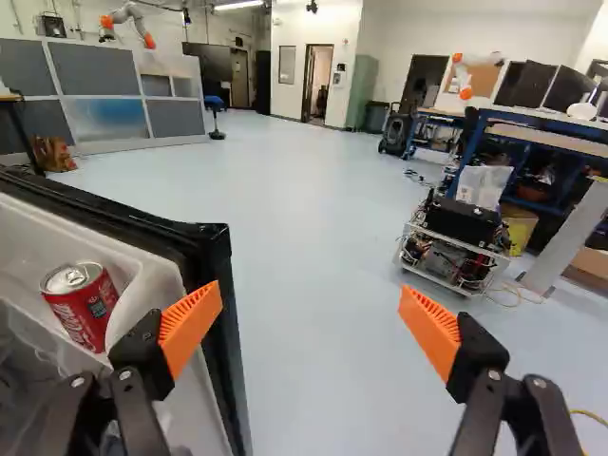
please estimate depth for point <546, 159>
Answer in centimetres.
around 187 centimetres
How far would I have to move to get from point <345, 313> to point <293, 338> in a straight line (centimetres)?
around 30 centimetres
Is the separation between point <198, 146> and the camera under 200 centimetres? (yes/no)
no
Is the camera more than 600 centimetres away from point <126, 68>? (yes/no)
no
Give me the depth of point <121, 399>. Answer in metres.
around 0.09 metres
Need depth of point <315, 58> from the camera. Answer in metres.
around 6.84 metres
